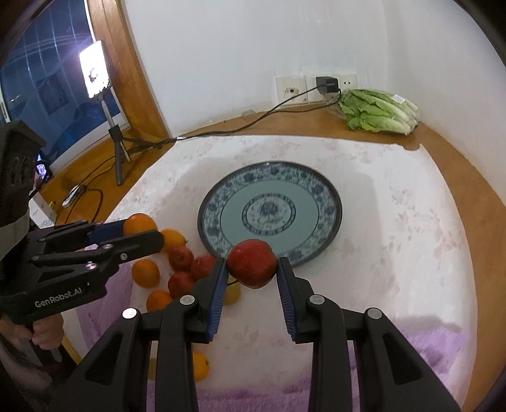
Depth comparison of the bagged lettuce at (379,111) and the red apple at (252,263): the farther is the bagged lettuce.
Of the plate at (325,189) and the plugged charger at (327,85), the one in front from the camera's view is the plate.
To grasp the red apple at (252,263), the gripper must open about 3 centimetres.
